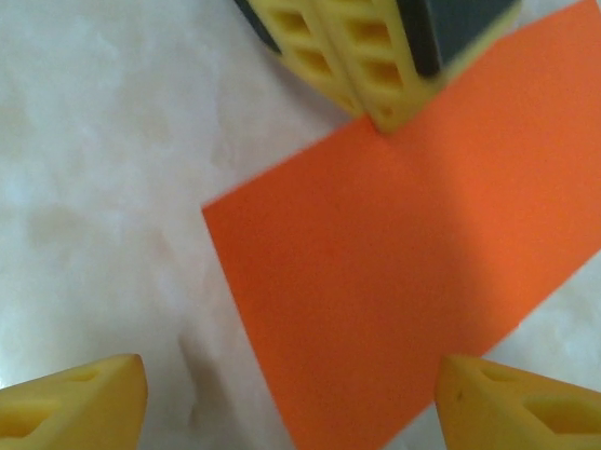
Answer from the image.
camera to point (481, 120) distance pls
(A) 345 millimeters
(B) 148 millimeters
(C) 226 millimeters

B

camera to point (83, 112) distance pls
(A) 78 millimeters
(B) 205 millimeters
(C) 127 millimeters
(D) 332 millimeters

C

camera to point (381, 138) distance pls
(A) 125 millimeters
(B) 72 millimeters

A

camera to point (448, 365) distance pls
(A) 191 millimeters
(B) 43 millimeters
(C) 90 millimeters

C

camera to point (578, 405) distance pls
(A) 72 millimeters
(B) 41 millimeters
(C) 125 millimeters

A

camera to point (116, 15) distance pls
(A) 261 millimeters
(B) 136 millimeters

B

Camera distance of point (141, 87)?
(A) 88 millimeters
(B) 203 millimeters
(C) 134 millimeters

C

